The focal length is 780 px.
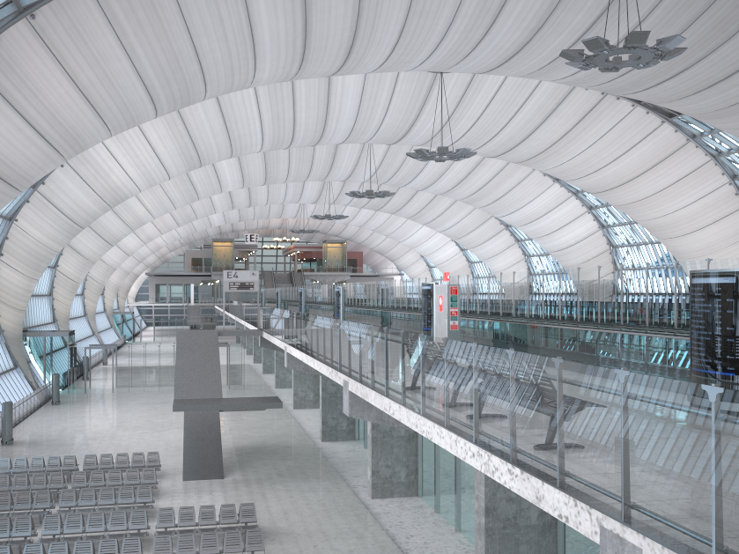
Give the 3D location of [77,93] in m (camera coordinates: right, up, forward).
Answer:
(-10.28, 6.43, 27.41)

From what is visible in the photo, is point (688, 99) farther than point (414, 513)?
Yes

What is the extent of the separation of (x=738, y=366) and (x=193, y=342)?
81.6 feet

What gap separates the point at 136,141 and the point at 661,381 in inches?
1672

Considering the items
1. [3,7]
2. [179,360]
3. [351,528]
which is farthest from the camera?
[179,360]

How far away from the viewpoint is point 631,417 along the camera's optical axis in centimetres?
528

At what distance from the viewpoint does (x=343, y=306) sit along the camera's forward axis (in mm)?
34829

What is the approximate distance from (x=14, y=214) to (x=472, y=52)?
26.3m

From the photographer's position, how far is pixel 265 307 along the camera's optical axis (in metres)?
31.6

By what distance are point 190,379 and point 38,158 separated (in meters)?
10.1

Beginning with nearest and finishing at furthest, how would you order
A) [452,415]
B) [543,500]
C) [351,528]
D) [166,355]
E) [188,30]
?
[543,500], [452,415], [351,528], [188,30], [166,355]

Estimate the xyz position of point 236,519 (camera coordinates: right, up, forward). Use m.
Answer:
(-3.56, -6.48, 20.77)

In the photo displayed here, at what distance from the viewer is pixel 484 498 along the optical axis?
15448mm

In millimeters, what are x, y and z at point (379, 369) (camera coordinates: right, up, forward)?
(153, -1470, 12389)

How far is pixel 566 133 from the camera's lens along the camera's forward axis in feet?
166

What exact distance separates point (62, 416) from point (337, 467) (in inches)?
758

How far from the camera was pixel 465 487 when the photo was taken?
2119cm

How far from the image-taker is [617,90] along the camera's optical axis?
3879 centimetres

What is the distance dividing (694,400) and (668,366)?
8.73 meters

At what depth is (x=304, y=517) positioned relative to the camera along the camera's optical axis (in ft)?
74.7

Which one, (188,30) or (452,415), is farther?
(188,30)

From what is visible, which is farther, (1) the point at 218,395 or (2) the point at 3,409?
(2) the point at 3,409

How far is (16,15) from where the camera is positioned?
935 inches
